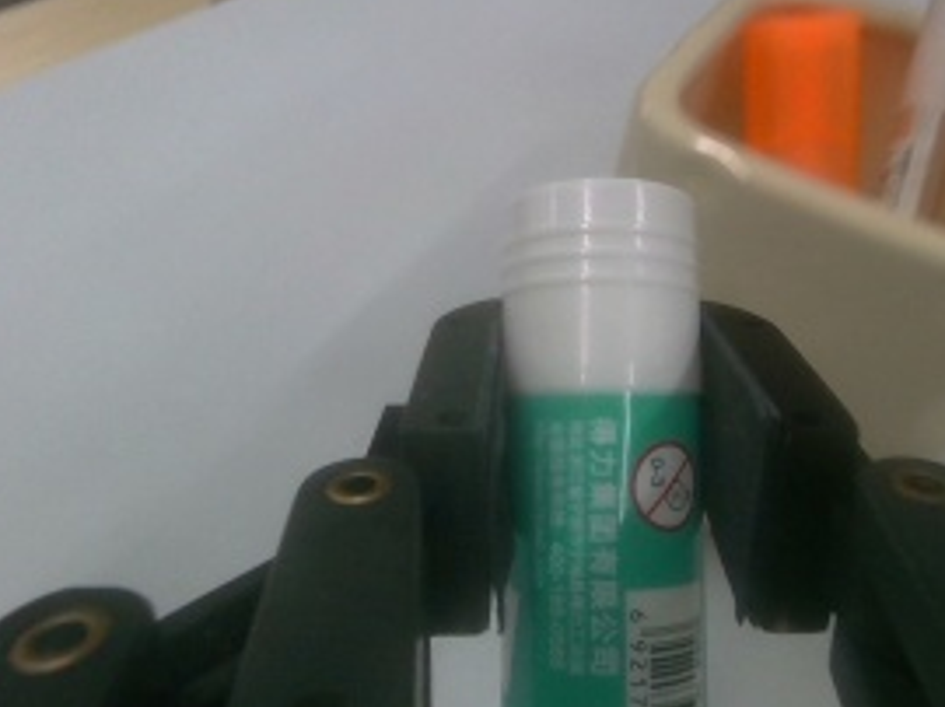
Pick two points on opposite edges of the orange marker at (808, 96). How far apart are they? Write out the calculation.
Real span ≈ 2.6 cm
Opposite edges: (743, 96), (862, 96)
Apparent span = 862 - 743 = 119 px
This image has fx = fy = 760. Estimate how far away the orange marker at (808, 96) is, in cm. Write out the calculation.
Distance from the camera = focal length · real span / apparent span = 760 · 2.6 / 119 = 16.6 cm
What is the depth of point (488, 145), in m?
0.30
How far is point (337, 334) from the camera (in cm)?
23.0
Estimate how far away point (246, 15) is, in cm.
35.7
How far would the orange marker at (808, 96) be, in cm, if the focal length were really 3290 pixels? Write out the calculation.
Distance from the camera = focal length · real span / apparent span = 3290 · 2.6 / 119 = 71.9 cm
